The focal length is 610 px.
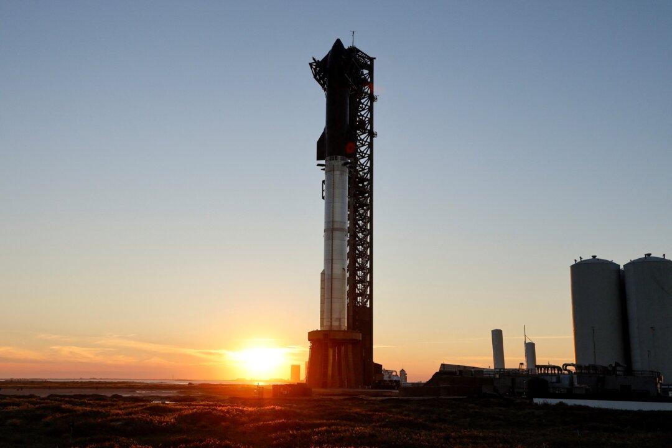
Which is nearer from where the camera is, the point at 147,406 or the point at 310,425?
the point at 310,425

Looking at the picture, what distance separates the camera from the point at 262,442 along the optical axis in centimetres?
3509

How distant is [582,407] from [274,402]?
29.2 metres

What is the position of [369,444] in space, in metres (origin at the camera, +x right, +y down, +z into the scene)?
(1.82, 11.83, 32.91)

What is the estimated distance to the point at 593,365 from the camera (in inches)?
3135

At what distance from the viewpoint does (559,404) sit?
59625 mm

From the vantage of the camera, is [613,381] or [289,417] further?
[613,381]

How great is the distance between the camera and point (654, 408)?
2259 inches

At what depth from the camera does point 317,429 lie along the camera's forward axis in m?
38.0

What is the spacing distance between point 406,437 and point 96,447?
1702 centimetres

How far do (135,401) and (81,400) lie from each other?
5.33 metres

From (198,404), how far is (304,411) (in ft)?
47.2

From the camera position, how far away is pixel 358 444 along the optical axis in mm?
32625

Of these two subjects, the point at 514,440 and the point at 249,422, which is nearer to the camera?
the point at 514,440

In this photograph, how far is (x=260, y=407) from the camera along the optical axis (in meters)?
52.5

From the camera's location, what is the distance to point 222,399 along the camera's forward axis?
66.0 meters

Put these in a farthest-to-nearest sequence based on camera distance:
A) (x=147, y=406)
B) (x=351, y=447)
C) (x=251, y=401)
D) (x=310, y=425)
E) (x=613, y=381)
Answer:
(x=613, y=381) > (x=251, y=401) > (x=147, y=406) > (x=310, y=425) > (x=351, y=447)

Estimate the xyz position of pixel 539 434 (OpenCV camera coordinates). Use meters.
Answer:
(13.07, 13.47, 39.34)

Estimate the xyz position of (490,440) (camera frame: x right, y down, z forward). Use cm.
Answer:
(883, 1240, 3519)

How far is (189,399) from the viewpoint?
68.5m

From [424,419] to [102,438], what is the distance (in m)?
23.8

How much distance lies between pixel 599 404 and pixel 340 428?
3466 centimetres

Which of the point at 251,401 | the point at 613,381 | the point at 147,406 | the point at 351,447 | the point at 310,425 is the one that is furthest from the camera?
the point at 613,381
